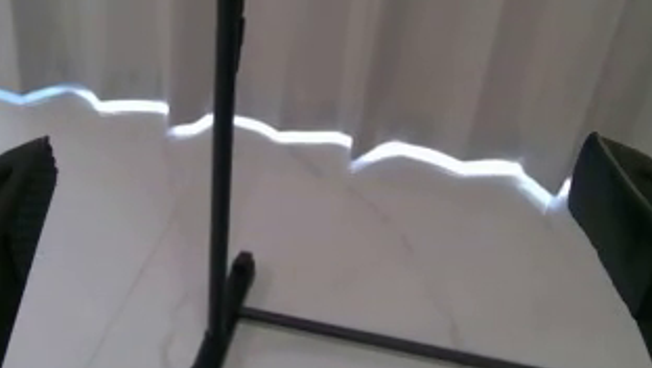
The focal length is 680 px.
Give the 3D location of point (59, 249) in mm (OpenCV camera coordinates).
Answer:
(-449, 111, 1109)

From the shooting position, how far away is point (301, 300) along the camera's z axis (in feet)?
3.646

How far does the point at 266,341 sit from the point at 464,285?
1.247 feet

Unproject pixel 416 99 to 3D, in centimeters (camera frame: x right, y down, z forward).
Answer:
(19.2, -18.2, 147.6)

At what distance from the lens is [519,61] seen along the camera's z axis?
4.581ft

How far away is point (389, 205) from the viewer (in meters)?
1.366

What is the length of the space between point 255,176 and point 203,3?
380 mm

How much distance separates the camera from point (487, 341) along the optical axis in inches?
43.10

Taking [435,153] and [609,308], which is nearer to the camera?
[609,308]

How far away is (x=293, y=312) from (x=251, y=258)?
0.393 ft

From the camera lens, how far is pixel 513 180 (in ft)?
4.916

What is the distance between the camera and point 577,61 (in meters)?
1.346

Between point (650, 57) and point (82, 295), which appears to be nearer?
point (82, 295)

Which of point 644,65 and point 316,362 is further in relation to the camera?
point 644,65

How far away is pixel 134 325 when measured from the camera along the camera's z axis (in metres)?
1.003

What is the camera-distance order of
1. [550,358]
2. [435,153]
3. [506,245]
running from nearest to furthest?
[550,358] → [506,245] → [435,153]

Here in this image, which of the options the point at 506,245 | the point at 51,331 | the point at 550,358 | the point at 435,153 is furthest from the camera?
the point at 435,153

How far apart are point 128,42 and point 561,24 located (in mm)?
895

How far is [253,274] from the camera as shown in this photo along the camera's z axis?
3.745 ft

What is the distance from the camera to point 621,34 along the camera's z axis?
1313 mm

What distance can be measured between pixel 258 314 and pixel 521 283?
478 mm

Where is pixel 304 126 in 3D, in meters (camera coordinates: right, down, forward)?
(-0.051, -0.129, 1.527)

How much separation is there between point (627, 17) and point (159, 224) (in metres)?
0.938
